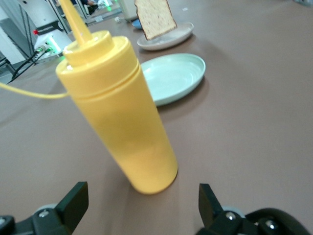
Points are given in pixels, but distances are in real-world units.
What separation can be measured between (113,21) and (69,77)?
1.464 m

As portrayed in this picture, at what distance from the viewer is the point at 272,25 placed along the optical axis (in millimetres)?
492

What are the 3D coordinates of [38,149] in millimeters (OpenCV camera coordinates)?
(-233, 60, 367)

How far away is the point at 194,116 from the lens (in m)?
0.306

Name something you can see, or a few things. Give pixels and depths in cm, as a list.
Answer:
- bottle [120,117]: 14.9 cm

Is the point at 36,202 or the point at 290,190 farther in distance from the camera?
the point at 36,202

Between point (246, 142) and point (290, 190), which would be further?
point (246, 142)

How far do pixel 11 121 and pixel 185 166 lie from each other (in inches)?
20.31

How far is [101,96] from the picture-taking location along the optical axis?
135mm

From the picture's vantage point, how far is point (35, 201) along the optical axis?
267 mm

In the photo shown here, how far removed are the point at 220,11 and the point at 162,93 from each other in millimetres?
575

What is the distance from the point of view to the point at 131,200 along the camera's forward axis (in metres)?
0.224

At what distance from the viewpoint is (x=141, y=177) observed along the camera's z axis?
201mm

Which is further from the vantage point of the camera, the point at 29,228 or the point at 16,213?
the point at 16,213

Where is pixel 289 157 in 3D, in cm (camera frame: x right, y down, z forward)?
(14.5, 4.3, 20.6)

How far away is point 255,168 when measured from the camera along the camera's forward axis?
20.8 centimetres

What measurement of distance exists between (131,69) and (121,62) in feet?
0.033

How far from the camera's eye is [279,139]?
0.227 metres
